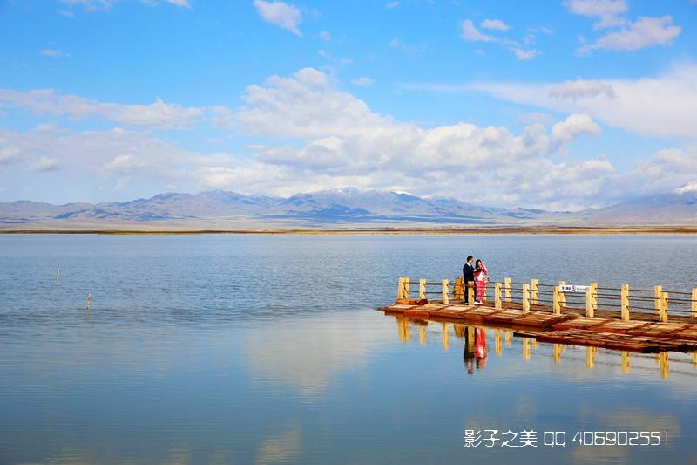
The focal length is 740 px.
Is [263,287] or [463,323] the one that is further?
[263,287]

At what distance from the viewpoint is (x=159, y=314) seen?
49.0m

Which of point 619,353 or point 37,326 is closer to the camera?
point 619,353

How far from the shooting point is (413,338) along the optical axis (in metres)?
38.4

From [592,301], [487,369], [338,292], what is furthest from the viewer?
[338,292]

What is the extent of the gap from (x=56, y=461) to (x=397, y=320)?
2938 cm

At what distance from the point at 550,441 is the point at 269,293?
46.4 m

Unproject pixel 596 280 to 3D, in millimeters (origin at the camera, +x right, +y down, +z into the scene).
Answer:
(25155, 4863, 74875)

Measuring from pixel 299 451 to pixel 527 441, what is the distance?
20.2 ft

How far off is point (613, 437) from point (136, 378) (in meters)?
17.1

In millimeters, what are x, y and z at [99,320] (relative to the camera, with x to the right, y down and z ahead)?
(-15488, 5479, 45938)

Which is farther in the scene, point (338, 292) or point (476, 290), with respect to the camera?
point (338, 292)

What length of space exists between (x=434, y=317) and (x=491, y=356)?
13904 millimetres

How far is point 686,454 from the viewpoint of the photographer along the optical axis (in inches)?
733

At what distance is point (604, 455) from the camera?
60.8 feet

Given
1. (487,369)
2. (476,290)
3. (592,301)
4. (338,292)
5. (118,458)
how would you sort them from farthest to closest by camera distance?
(338,292) > (476,290) > (592,301) > (487,369) > (118,458)

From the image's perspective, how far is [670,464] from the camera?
58.9ft

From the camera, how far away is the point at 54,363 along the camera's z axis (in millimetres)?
30703

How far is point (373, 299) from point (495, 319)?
19.0 m

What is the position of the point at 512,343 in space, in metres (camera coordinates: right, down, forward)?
(7.87, 5.31, 35.38)

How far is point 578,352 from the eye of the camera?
32.1m

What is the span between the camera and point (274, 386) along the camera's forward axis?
26.4 m

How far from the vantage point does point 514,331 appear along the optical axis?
130 ft
